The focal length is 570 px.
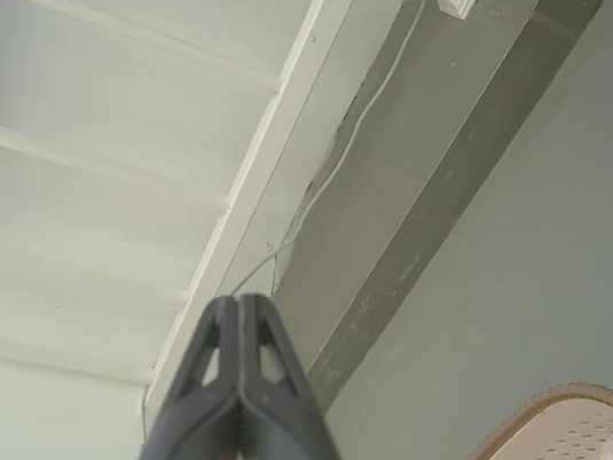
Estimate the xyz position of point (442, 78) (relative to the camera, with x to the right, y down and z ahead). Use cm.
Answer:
(17.5, -19.6, 78.2)

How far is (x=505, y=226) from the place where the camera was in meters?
0.704

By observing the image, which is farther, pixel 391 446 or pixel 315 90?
pixel 315 90

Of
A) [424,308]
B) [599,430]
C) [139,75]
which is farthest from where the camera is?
[139,75]

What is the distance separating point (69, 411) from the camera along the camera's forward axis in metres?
0.956

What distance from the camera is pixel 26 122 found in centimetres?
93.0

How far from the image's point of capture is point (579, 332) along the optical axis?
0.579 m

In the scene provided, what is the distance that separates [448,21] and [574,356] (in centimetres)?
47.0

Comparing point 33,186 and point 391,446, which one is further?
point 33,186

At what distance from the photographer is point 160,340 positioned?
107.0 centimetres

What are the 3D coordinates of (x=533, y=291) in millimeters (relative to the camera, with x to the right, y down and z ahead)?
(239, 67, 639)

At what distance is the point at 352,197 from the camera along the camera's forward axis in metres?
0.910

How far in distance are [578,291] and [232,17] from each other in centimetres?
66.1

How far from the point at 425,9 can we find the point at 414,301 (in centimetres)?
42.5

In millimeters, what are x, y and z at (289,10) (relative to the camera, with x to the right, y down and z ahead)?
(-30, -359, 954)

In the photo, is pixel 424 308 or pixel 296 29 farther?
pixel 296 29

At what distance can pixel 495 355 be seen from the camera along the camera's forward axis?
2.158 ft

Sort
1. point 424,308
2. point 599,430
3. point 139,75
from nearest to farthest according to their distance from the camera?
point 599,430, point 424,308, point 139,75

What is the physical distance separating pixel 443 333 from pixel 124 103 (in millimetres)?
641

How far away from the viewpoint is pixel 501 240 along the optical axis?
0.703m

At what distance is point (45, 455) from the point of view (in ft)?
3.027

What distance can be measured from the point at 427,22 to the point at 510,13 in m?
0.181

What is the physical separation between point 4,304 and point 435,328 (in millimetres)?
731
